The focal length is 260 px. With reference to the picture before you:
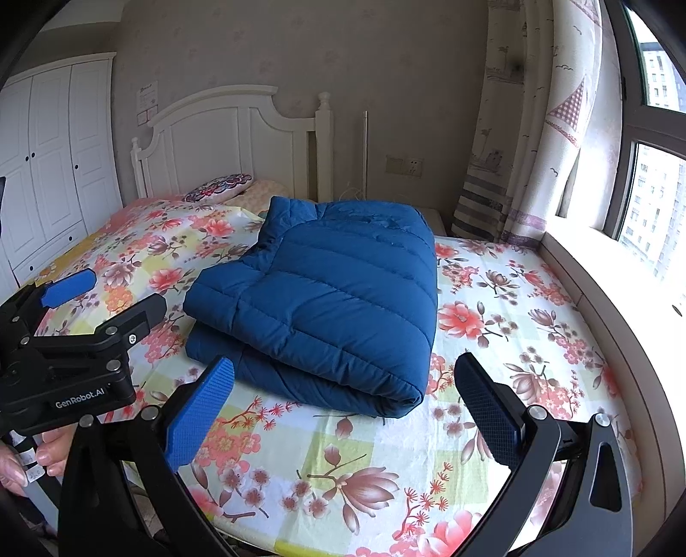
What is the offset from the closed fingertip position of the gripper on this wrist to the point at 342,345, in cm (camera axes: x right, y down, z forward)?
(-0.3, 1.2, 8.0)

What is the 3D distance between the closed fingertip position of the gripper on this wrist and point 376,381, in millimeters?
86

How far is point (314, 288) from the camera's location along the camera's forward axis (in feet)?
0.784

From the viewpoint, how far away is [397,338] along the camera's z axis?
0.212 metres

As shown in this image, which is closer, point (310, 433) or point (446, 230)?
point (310, 433)

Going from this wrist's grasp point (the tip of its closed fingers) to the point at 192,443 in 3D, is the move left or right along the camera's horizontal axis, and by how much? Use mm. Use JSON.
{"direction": "left", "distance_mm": 51}

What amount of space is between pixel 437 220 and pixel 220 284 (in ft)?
3.428

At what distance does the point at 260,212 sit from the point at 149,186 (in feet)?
3.637

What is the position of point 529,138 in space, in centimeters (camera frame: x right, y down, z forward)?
(42.0, -33.3, 42.5)

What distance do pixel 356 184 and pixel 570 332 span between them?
110.2 centimetres

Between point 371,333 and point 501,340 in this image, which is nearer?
point 371,333

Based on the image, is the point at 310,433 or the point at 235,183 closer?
the point at 310,433

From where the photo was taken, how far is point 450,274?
450mm

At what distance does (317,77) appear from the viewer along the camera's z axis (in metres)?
0.952

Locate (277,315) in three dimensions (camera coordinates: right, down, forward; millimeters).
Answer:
(-57, 26, 222)

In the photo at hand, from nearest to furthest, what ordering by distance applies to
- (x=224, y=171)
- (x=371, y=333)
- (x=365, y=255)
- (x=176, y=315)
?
1. (x=371, y=333)
2. (x=365, y=255)
3. (x=176, y=315)
4. (x=224, y=171)

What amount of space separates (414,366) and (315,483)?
5.29 inches

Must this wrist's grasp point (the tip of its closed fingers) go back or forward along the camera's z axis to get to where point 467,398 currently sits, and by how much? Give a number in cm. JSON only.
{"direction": "back", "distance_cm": 3.9}

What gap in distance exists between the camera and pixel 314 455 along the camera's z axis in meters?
0.204

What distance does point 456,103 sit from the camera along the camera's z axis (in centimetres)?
90.5

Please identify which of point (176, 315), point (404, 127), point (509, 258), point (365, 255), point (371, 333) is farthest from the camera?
point (404, 127)

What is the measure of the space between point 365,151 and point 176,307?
104.1 cm

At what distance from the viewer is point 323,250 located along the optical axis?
0.945ft

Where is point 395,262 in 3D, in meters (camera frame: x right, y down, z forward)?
(0.055, -0.024, 0.285)

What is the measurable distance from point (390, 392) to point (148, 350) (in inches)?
12.84

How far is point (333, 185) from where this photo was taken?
123.3 centimetres

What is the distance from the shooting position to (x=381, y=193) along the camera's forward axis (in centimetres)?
121.4
